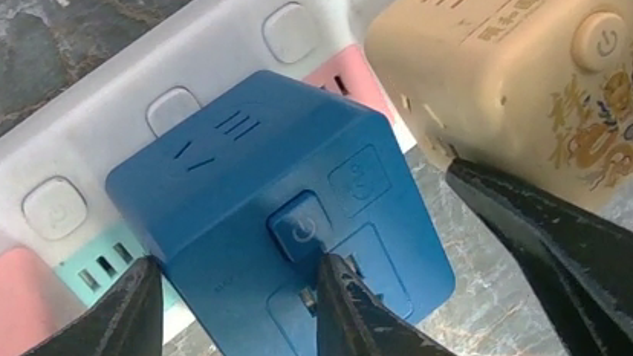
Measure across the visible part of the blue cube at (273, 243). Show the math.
Real size ≈ 5.7 cm
Edges: (190, 304), (401, 152)
Apparent size = √((401 − 190)² + (304 − 152)²) = 260 px
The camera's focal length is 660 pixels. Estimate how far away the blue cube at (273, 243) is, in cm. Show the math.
Distance from the camera = focal length × real size ÷ apparent size = 660 × 5.7 ÷ 260 = 14.5 cm
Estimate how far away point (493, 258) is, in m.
0.299
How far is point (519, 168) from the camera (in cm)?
15.5
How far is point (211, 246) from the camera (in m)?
0.138
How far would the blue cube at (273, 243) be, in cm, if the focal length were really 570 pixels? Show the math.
Distance from the camera = focal length × real size ÷ apparent size = 570 × 5.7 ÷ 260 = 12.5 cm
